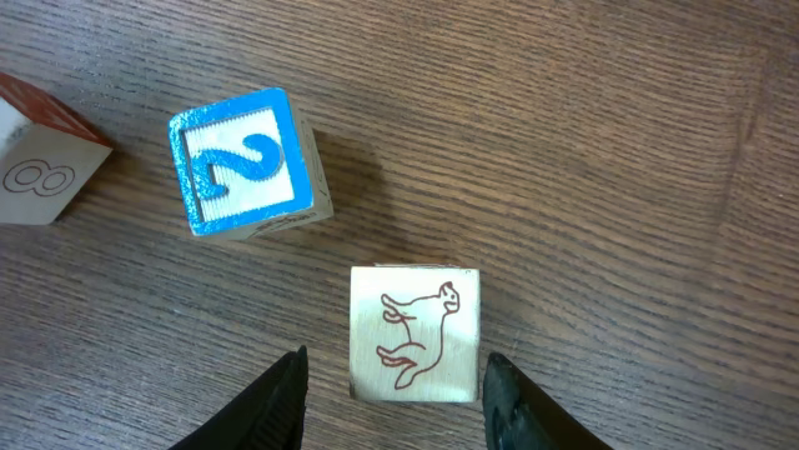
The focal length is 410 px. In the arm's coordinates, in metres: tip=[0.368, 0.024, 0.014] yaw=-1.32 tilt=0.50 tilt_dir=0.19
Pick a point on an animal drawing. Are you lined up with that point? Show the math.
Animal drawing: pixel (417, 355)
Spot straight below the gripper: (394, 373)
Gap right in the image ≈ 0.005 m
Gap up in the image ≈ 0.005 m
Image right, in the arm's axes = (cos(yaw), sin(yaw)) = (cos(-1.32), sin(-1.32)) = (0.248, -0.969)
Image up, in the arm's axes = (-sin(yaw), cos(yaw)) = (0.969, 0.248)
Move = gap right × image right + gap up × image up = 0.005 × (0.248, -0.969) + 0.005 × (0.969, 0.248) = (0.006, -0.004) m
Goal = tip + move = (0.368, 0.024) + (0.006, -0.004) = (0.374, 0.020) m
Length of the move = √(0.006² + (-0.004)²) = 0.007 m
Lined up (within 0.02 m)? 0.007 < 0.02, so yes
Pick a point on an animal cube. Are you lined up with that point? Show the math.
Animal cube: pixel (415, 301)
Spot straight below the gripper: (394, 373)
Gap right in the image ≈ 0.005 m
Gap up in the image ≈ 0.016 m
Image right, in the arm's axes = (cos(yaw), sin(yaw)) = (cos(-1.32), sin(-1.32)) = (0.248, -0.969)
Image up, in the arm's axes = (-sin(yaw), cos(yaw)) = (0.969, 0.248)
Move = gap right × image right + gap up × image up = 0.005 × (0.248, -0.969) + 0.016 × (0.969, 0.248) = (0.017, -0.001) m
Goal = tip + move = (0.368, 0.024) + (0.017, -0.001) = (0.385, 0.023) m
Length of the move = √(0.017² + (-0.001)²) = 0.017 m
Lined up (within 0.02 m)? 0.017 < 0.02, so yes
